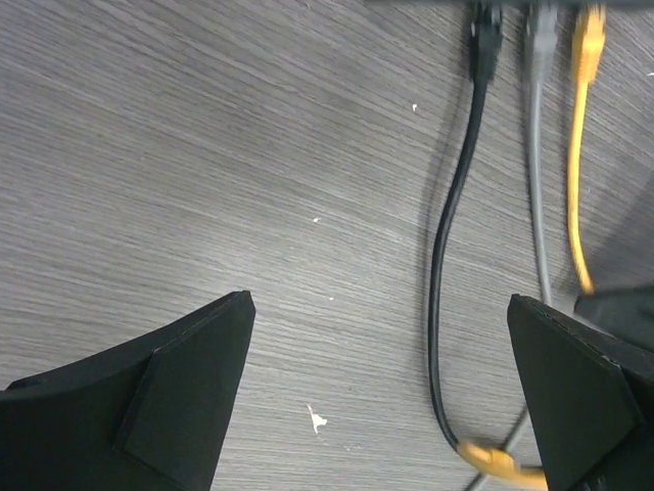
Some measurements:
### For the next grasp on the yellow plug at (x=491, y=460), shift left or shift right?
Right for the yellow plug at (x=491, y=460).

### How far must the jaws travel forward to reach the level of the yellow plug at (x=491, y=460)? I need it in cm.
0.7 cm in the pointing direction.

